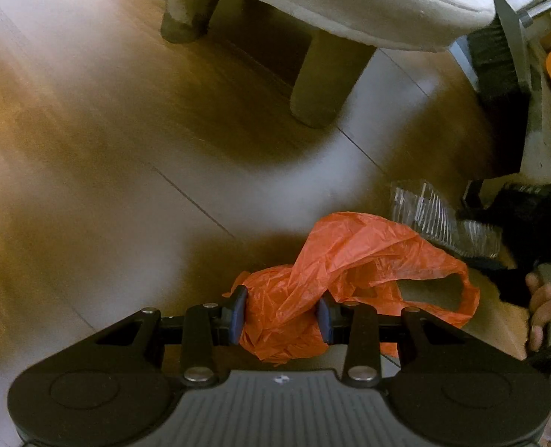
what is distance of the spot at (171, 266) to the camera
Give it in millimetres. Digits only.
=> 216
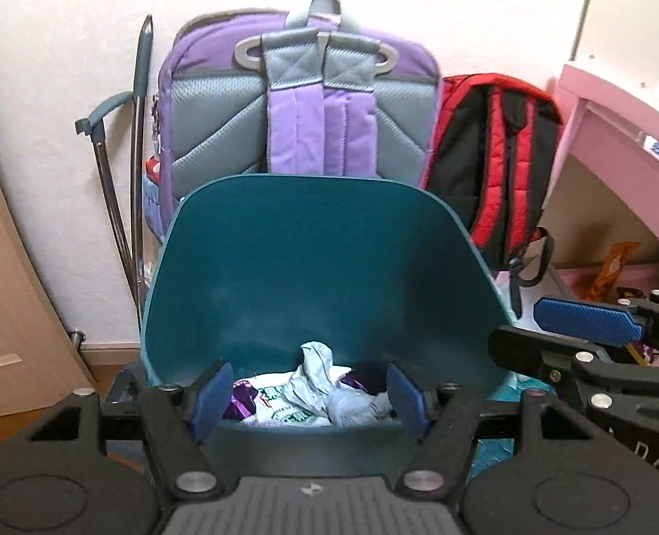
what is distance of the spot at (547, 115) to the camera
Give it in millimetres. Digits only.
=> 534
